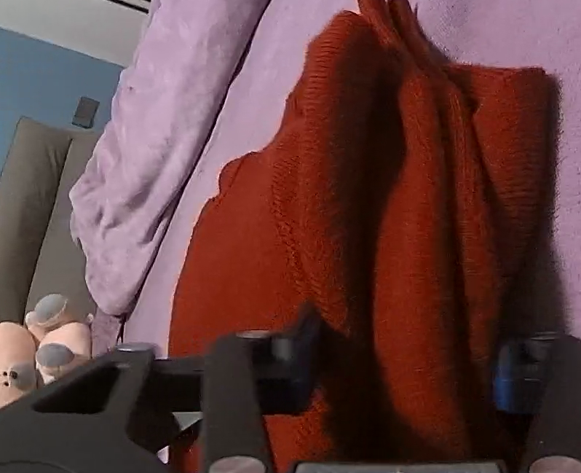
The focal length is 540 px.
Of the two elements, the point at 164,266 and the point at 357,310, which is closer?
the point at 357,310

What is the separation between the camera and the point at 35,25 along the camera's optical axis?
2316 millimetres

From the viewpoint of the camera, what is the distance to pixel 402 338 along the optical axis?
10.9 cm

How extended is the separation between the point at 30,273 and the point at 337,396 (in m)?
1.788

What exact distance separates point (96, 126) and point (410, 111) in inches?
95.51

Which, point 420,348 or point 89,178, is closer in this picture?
point 420,348

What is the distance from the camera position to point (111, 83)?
97.31 inches

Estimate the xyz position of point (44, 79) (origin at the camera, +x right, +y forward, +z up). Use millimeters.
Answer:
(-1200, 2323, 700)

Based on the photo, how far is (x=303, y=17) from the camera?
40.4 cm

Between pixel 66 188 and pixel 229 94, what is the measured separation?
4.640 ft

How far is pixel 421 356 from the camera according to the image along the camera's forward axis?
10.5 cm

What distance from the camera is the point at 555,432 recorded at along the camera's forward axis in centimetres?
6.2

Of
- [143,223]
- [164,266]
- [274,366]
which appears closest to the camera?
[274,366]

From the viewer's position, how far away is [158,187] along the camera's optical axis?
2.840ft

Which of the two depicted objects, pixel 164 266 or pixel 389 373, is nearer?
pixel 389 373

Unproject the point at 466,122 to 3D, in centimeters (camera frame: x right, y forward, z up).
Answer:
(4.2, 12.5, 2.8)

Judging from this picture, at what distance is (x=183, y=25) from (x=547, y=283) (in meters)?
0.789

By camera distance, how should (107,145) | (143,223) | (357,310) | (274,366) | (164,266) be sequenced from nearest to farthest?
(274,366), (357,310), (164,266), (143,223), (107,145)

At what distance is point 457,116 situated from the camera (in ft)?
0.409

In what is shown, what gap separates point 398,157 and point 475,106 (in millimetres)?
27

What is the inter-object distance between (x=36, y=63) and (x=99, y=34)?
1.132 ft

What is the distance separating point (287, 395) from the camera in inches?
3.78

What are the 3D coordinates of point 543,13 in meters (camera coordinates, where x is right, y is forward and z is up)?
(0.072, 0.136, 0.065)
